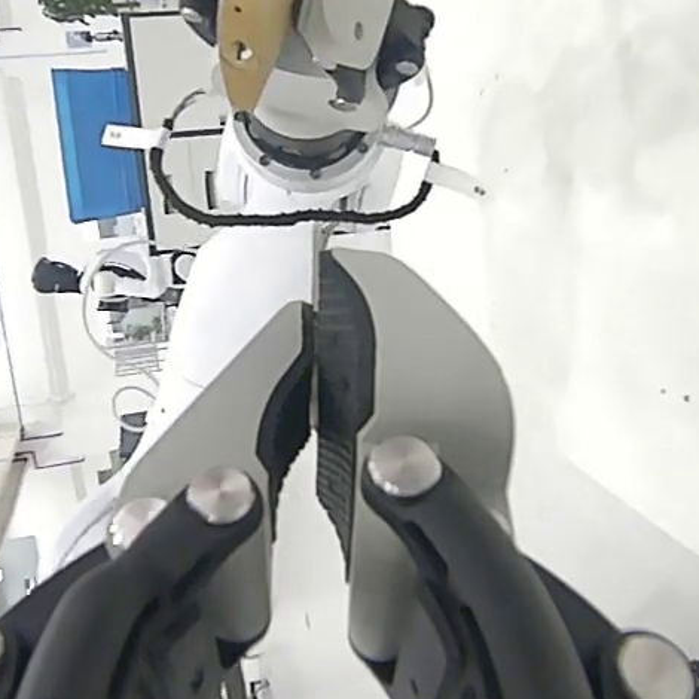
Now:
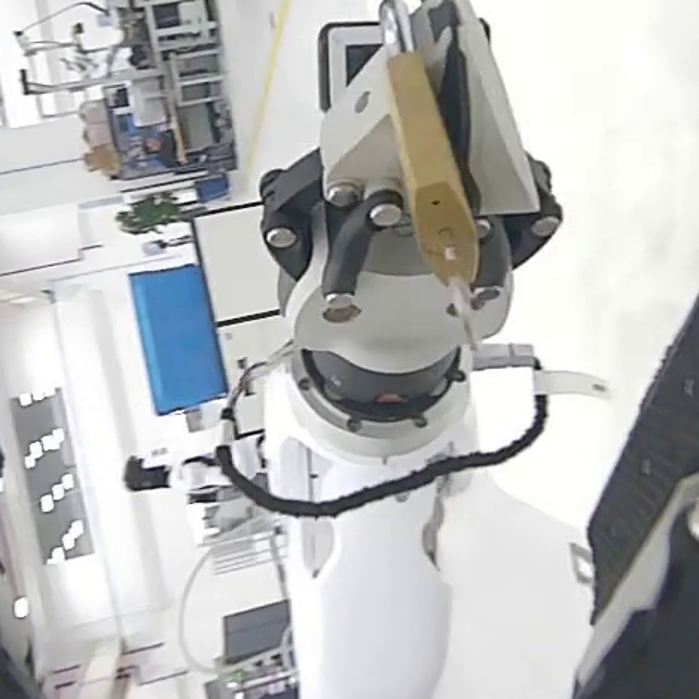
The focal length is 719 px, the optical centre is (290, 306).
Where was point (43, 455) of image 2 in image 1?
out of view
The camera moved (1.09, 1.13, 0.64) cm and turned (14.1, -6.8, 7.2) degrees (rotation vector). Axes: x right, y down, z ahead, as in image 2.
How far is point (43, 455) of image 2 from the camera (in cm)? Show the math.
Same point in image 1: out of view, so can't triangulate
Depth ≈ 624.1 cm
